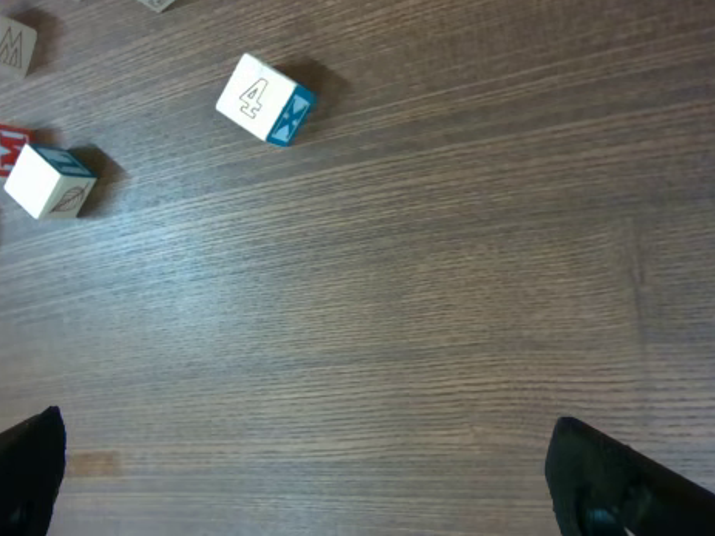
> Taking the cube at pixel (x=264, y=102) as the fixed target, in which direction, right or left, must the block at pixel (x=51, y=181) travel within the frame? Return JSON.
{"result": "right"}
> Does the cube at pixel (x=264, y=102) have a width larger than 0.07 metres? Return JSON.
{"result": false}
